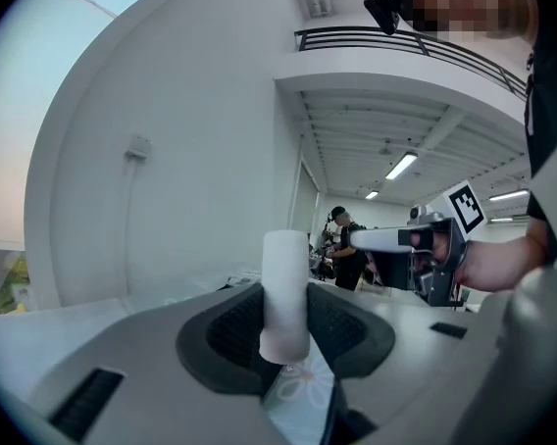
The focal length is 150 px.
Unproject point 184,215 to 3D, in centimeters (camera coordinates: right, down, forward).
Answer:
(-47.4, -3.3, 67.8)

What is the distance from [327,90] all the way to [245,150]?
1390mm

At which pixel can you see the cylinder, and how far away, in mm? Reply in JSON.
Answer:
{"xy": [285, 292], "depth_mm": 94}

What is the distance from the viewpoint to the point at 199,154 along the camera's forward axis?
682 mm

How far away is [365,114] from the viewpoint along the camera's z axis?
5.019 ft

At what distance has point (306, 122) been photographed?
190.7 centimetres

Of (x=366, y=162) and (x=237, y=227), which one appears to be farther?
(x=366, y=162)

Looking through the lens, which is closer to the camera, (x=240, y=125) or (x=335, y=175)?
(x=240, y=125)

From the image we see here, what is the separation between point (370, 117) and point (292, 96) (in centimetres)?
110.8

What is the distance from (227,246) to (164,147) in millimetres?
747

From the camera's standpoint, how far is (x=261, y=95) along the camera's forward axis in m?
1.018

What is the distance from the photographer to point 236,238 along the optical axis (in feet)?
3.707

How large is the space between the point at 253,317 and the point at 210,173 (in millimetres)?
861

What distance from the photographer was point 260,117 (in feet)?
3.569

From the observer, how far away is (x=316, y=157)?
3046mm

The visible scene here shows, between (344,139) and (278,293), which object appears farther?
(344,139)

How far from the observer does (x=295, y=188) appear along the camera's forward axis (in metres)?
2.196

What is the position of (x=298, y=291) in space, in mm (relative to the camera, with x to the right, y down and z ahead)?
(14, 47, 96)
